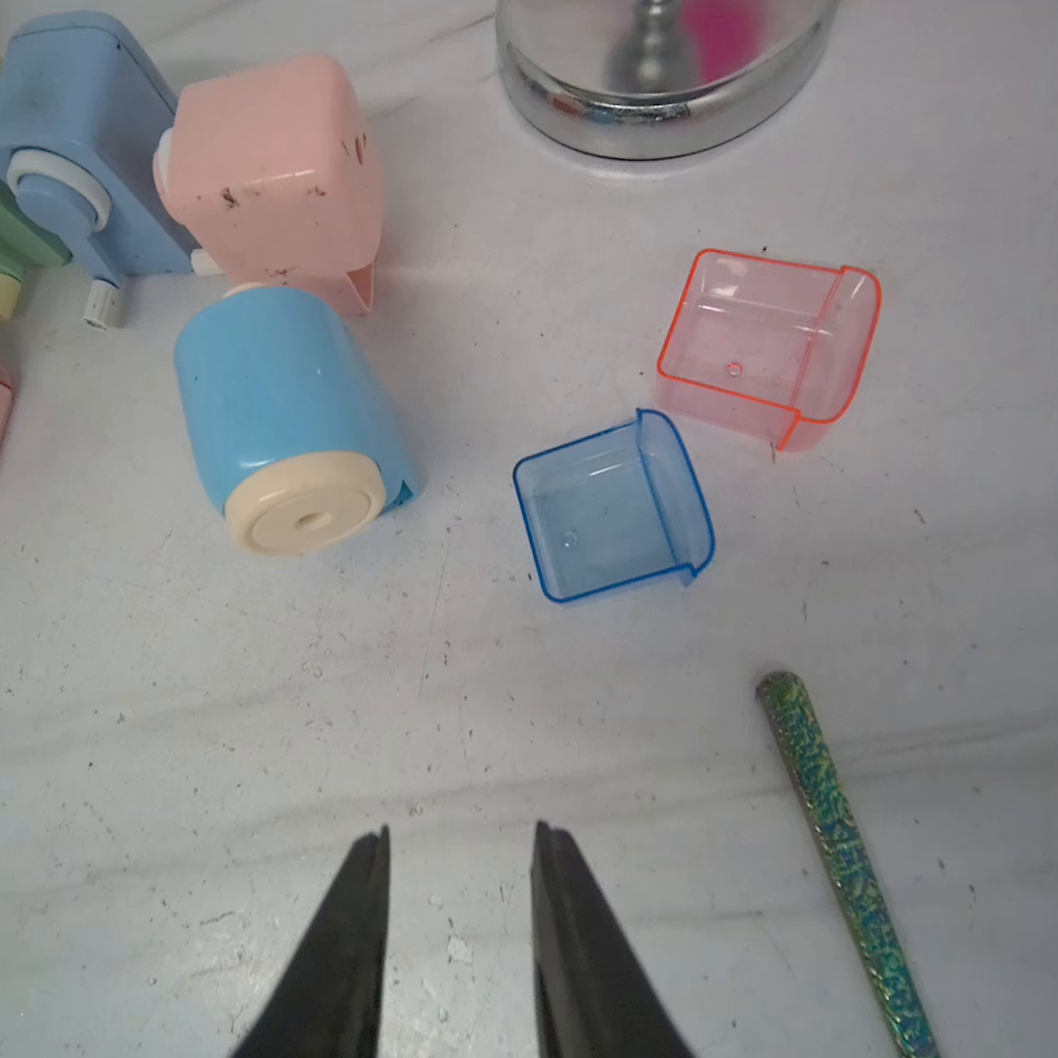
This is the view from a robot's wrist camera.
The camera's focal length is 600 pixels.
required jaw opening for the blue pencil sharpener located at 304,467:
2.4in
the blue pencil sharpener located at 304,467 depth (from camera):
6.7in
